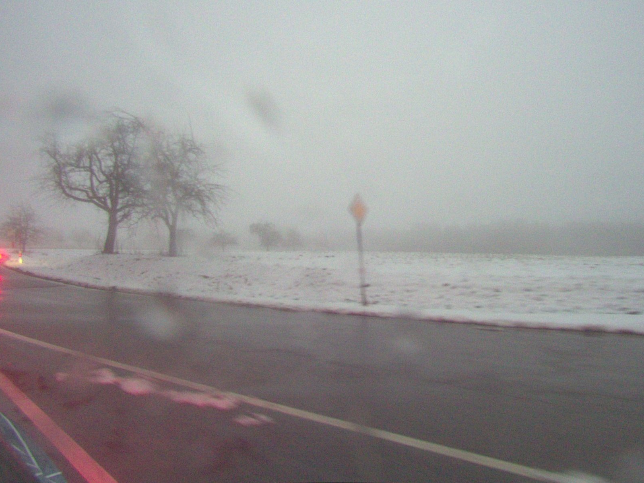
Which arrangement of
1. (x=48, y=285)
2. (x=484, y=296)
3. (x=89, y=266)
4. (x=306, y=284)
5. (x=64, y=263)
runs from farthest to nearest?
1. (x=64, y=263)
2. (x=89, y=266)
3. (x=48, y=285)
4. (x=306, y=284)
5. (x=484, y=296)

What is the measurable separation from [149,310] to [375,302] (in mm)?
5600

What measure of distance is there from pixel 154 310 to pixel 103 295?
4.66 meters

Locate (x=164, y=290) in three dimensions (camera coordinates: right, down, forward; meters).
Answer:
(-5.80, 1.76, 15.07)

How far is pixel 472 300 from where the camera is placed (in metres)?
10.7

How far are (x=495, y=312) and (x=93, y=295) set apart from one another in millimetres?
12345

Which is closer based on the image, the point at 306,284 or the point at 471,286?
the point at 471,286

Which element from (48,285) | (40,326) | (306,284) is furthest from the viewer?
(48,285)

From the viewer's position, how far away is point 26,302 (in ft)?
38.4

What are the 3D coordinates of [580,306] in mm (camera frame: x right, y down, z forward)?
(6331, 1546, 9552)

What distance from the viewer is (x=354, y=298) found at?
12.3 meters

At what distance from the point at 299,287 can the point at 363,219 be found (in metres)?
4.75

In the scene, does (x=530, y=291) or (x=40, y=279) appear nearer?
(x=530, y=291)

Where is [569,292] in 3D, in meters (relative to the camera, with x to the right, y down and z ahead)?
(6.36, 1.28, 10.04)

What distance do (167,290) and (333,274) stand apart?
6826 millimetres

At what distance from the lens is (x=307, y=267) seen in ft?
51.1

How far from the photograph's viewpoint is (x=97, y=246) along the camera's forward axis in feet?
94.7

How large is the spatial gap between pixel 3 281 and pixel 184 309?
13.5 metres

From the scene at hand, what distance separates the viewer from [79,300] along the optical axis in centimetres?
1236

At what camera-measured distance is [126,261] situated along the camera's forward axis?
23.3 m

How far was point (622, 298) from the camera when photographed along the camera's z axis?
946 centimetres

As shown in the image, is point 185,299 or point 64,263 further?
point 64,263

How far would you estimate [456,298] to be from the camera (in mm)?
10982
